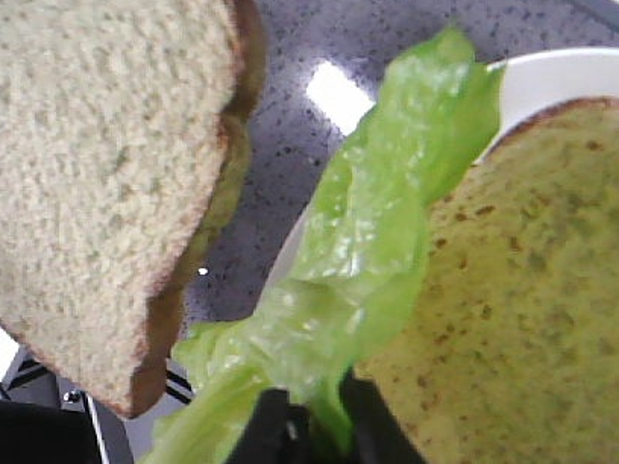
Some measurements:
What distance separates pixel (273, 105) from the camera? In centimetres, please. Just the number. 32.7
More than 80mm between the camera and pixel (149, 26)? yes
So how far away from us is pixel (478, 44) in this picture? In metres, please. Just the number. 0.252
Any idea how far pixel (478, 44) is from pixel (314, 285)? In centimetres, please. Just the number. 14.9
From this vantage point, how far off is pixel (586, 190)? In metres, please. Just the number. 0.176
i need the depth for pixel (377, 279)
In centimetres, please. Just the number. 13.0
